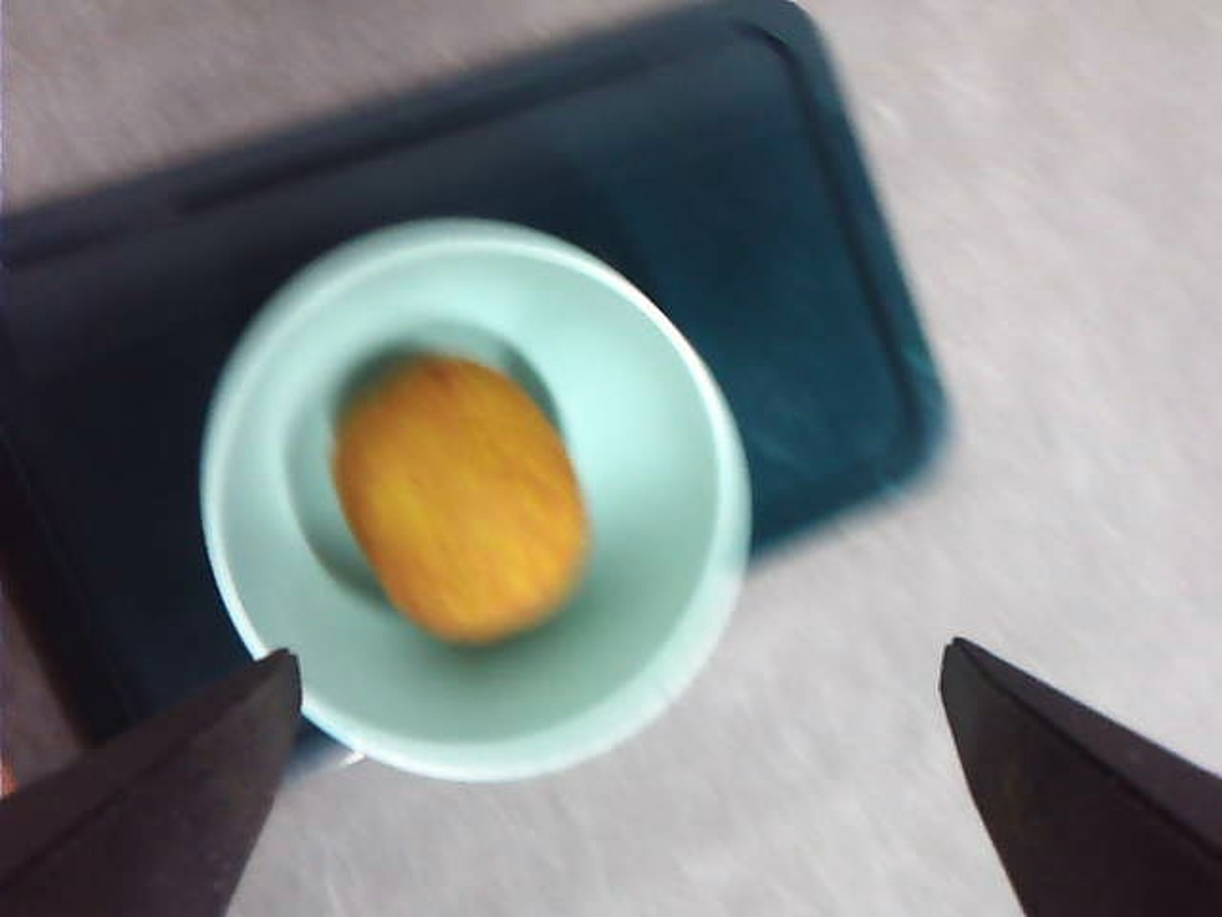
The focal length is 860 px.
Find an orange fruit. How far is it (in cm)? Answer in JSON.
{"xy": [455, 478], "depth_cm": 21.1}
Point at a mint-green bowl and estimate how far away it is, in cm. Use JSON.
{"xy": [499, 295], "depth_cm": 22.4}
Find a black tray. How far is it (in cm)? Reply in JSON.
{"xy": [680, 144], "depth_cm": 26.8}
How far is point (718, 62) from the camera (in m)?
0.270
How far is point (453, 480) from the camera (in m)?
0.211
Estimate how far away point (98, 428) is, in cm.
23.1
